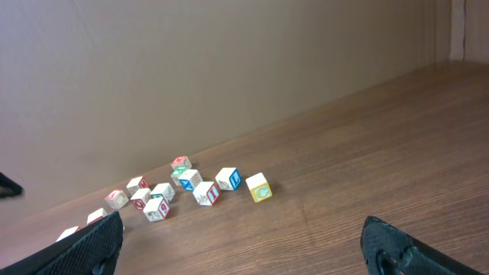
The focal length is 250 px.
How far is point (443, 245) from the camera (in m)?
0.238
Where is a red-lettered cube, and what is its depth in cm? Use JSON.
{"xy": [141, 197], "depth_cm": 48.5}
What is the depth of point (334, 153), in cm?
43.2
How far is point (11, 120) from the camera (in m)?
0.579
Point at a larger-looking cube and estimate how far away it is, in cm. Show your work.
Location: (257, 182)
Edges: (254, 176), (264, 199)
Size in pixels = √((264 − 254)² + (199 − 176)²) = 25 px
True size ≈ 3.9 cm
Distance = focal length × true size / size in pixels = 250 × 3.9 / 25 = 39.0 cm
